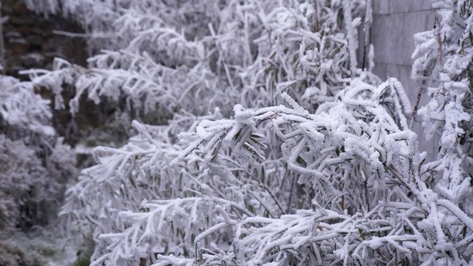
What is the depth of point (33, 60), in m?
6.320
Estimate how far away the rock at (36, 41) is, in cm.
640.6
